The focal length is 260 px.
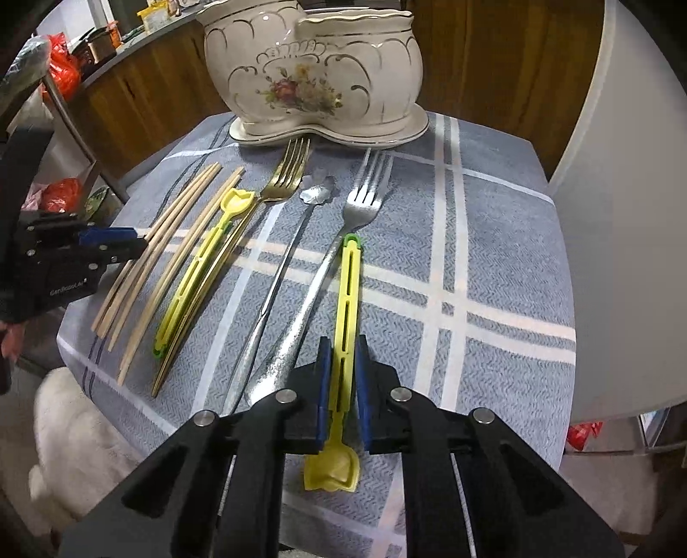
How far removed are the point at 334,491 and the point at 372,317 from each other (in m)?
0.09

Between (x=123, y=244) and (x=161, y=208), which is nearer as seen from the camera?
(x=123, y=244)

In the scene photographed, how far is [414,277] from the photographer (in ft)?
0.47

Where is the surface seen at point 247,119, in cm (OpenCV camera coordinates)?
(-8.2, -14.3, 19.0)

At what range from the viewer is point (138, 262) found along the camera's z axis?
176 mm

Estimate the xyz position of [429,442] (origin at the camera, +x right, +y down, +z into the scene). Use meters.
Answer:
(0.023, 0.042, 0.057)

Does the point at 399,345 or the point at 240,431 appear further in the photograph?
the point at 399,345

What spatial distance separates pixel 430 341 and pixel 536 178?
0.19 metres

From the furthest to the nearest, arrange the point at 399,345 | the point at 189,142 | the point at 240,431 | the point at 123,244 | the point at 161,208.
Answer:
1. the point at 189,142
2. the point at 161,208
3. the point at 123,244
4. the point at 399,345
5. the point at 240,431

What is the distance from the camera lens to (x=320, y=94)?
0.15 meters

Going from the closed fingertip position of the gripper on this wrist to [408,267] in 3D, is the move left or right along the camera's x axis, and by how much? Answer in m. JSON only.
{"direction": "right", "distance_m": 0.038}

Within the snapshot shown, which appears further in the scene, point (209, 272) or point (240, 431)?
point (209, 272)

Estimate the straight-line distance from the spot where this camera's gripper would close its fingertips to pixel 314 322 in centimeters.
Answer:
2.4

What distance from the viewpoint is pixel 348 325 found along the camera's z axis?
13.2cm

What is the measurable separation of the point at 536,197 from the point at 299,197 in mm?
193

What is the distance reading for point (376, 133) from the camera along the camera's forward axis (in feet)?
0.58

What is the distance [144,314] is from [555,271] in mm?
289

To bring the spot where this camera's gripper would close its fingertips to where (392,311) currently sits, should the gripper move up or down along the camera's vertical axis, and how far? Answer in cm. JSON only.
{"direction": "up", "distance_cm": 2.1}

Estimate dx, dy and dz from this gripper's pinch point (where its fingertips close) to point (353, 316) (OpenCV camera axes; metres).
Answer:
(0.005, -0.019, 0.005)

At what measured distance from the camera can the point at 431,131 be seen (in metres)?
0.21

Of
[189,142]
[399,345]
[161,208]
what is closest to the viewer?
[399,345]

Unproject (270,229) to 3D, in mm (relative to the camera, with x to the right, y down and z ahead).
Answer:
(-48, -36, 175)

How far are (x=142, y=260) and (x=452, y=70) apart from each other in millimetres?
537

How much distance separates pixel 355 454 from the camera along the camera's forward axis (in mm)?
100

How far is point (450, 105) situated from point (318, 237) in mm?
444

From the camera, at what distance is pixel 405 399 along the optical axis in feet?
0.25

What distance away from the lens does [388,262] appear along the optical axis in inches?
5.97
